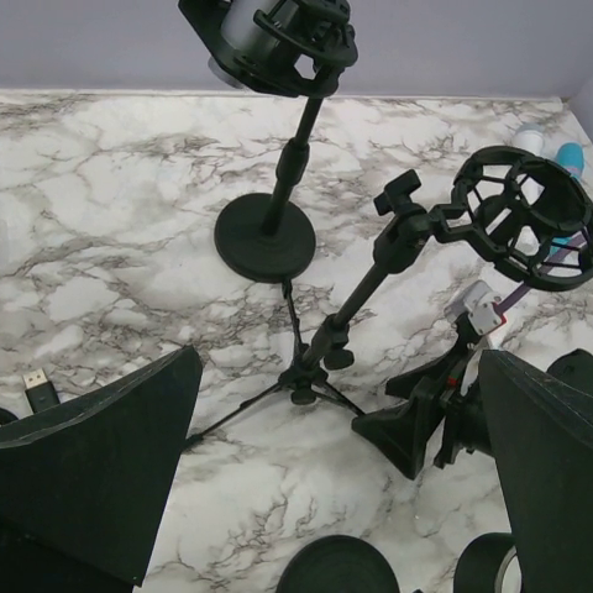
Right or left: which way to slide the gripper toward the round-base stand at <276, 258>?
Left, no doubt.
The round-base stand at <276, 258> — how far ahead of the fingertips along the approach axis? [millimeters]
The round-base stand at <276, 258> is 284 mm ahead.
